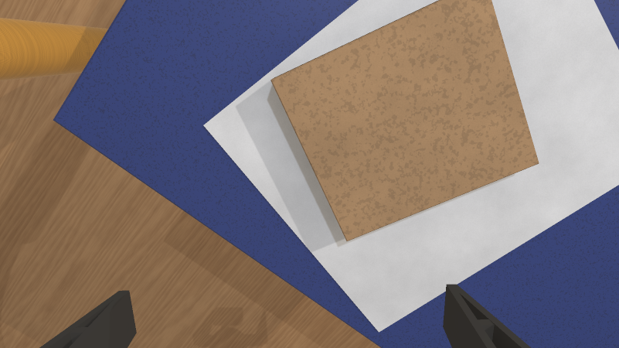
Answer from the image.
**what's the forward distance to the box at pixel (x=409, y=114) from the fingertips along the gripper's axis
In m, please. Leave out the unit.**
0.176

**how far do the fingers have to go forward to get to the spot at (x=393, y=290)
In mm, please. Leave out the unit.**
206

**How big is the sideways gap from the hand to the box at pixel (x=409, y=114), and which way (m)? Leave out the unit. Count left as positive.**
-0.073

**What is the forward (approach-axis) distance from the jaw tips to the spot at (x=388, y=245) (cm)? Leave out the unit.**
20.5

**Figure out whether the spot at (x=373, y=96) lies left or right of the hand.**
right

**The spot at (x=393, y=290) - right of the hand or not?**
yes

